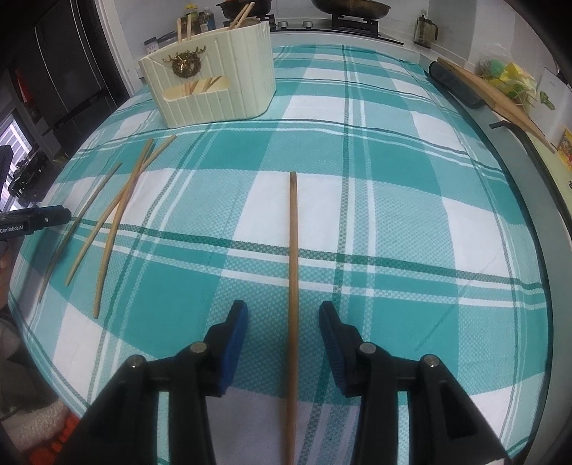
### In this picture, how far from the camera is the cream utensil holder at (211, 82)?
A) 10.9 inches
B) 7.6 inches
B

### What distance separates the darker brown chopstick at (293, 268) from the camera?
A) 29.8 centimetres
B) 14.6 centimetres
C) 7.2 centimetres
B

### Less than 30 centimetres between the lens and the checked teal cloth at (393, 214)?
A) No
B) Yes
B

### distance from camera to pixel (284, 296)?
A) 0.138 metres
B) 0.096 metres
A

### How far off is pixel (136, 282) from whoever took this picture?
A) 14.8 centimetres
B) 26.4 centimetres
A

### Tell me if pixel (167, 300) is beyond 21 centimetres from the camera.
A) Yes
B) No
B

